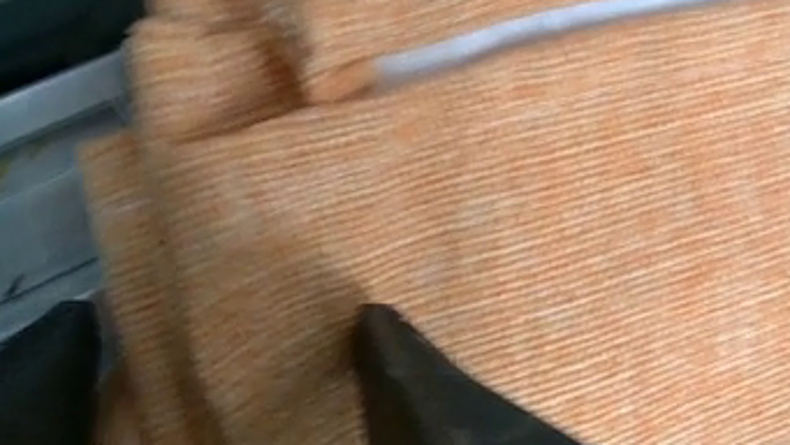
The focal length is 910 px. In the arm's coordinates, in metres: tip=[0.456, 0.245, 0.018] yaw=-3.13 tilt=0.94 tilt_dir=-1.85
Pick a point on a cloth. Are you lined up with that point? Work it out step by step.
Cloth: pixel (710, 232)
Spot straight below the gripper: (239, 322)
Error right in the picture ≈ 0.090 m
Error up in the picture ≈ 0.014 m
Picture right, in the arm's axes = (cos(yaw), sin(yaw)) = (cos(-3.13), sin(-3.13)) = (-1.000, -0.012)
Picture up, in the arm's axes = (-sin(yaw), cos(yaw)) = (0.012, -1.000)
Move = error right * picture right + error up * picture up = 0.090 * (-1.000, -0.012) + 0.014 * (0.012, -1.000) = (-0.090, -0.015) m
New position = tip + move = (0.456, 0.245) + (-0.090, -0.015) = (0.366, 0.230) m
Length of the move = sqrt((-0.090)^2 + (-0.015)^2) = 0.091 m
Lined up (within 0.02 m)? 0.091 >= 0.02, so no
